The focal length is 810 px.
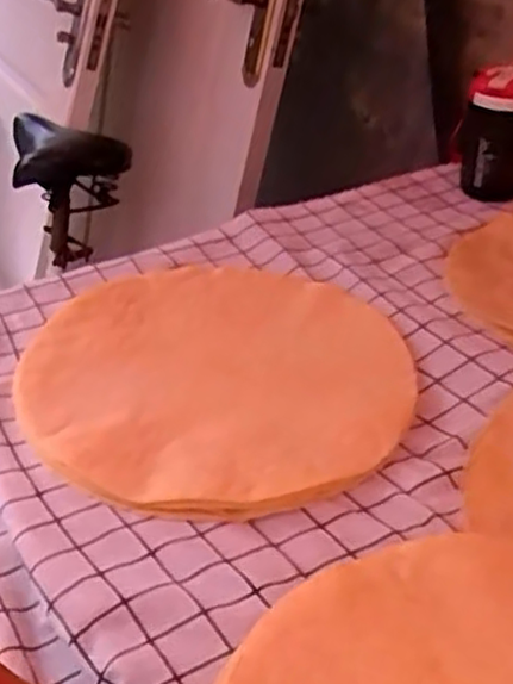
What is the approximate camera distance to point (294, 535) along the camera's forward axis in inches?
23.93

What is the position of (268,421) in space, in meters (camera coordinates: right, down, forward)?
(0.010, 0.070, 0.705)

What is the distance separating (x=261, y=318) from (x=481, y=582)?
1.283 feet

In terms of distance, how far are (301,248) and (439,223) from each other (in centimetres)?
17.7

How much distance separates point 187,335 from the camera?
0.824 metres

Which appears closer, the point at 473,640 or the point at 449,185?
the point at 473,640

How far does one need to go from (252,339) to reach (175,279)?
5.13 inches

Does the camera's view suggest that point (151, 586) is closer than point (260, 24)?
Yes

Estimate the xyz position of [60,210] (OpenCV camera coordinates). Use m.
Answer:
(-0.312, -0.207, 1.284)

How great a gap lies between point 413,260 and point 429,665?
535 mm

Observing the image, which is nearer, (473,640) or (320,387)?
(473,640)

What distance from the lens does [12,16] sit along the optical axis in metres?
1.652

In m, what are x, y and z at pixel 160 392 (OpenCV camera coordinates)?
(-0.088, 0.047, 0.734)

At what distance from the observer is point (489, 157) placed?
1.028m

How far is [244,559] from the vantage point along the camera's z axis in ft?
1.912

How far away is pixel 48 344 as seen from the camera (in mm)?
770

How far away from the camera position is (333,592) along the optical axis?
1.762ft

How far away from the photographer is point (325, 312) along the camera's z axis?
2.794 feet

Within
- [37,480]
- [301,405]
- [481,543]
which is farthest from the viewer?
[301,405]

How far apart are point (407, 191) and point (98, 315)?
469mm

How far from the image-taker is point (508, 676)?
19.28 inches

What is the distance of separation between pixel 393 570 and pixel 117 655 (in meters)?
0.195

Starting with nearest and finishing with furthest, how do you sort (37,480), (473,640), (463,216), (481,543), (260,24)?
(473,640) < (481,543) < (37,480) < (463,216) < (260,24)
